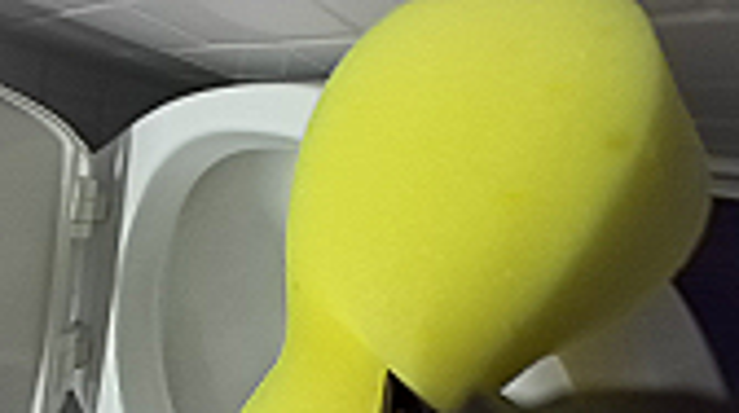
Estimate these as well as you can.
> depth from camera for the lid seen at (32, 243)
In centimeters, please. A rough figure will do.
Somewhere near 33 cm.
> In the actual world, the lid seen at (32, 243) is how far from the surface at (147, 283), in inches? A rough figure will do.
4 in or so.
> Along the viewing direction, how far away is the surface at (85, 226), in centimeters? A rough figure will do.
Roughly 37 cm from the viewpoint.
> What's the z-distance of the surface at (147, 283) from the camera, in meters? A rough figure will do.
About 0.40 m.
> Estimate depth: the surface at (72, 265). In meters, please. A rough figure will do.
Looks like 0.36 m.
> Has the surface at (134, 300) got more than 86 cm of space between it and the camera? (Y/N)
N
